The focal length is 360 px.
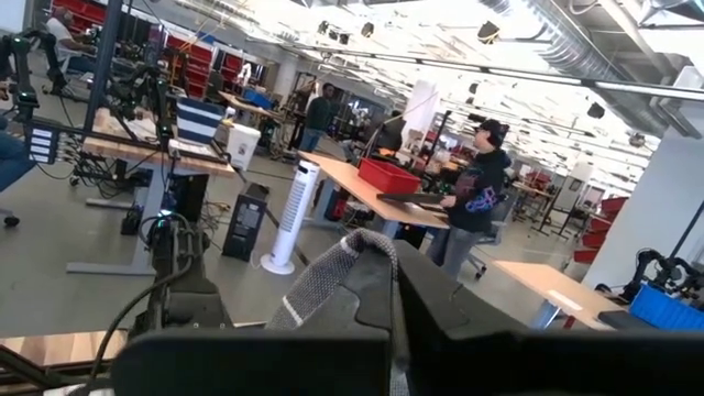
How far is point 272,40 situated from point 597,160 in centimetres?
457.6

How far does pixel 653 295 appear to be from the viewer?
2079 mm

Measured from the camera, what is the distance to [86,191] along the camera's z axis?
2696 millimetres

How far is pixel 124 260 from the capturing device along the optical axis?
82.34 inches

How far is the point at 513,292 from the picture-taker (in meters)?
4.150

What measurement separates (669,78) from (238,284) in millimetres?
4227

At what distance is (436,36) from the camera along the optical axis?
4.715m

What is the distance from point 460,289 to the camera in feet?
0.233

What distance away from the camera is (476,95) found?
4.741 metres

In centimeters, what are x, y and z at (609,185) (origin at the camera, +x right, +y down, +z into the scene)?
(329.1, -15.1, 443.1)

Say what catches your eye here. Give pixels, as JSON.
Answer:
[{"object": "grey towel", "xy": [334, 264]}]

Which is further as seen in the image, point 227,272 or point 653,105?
point 653,105

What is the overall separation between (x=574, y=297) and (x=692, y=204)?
2.232m

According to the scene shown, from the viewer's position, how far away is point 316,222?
3.751m

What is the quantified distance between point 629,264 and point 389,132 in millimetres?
2867

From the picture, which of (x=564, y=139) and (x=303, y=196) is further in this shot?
(x=564, y=139)

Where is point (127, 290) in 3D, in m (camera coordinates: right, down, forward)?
(-1.186, 0.499, 1.873)

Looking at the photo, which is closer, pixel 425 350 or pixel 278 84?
pixel 425 350
